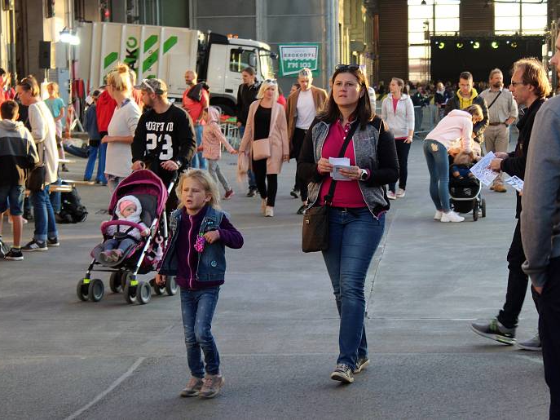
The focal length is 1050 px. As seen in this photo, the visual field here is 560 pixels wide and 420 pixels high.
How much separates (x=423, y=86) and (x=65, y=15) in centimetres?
3382

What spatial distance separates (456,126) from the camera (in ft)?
42.0

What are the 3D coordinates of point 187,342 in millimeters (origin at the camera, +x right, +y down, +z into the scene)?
(-510, 729, 5776)

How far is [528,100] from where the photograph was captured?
6.52 m

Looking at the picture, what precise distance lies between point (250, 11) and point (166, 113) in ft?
99.0

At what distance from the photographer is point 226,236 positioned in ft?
19.2

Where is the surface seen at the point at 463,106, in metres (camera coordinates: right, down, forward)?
(2.63, -1.48, 15.11)

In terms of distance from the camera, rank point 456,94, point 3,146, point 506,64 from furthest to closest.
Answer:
1. point 506,64
2. point 456,94
3. point 3,146

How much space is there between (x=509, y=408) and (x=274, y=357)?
5.65 ft

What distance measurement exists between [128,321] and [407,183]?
35.2 feet

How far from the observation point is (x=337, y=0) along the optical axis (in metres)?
40.1

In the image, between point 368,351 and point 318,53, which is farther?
point 318,53

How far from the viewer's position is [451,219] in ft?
43.1

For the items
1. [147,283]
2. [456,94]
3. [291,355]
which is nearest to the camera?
[291,355]

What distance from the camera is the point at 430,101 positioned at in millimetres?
43111

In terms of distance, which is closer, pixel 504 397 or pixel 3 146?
pixel 504 397

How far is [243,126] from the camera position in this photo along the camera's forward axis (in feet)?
64.9

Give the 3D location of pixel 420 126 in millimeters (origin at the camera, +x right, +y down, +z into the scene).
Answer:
(4653, -2786, 34981)

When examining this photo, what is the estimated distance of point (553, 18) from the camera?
196ft

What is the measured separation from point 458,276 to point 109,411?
4.62 meters

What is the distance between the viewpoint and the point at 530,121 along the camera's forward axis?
616 cm

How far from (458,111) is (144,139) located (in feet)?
16.6
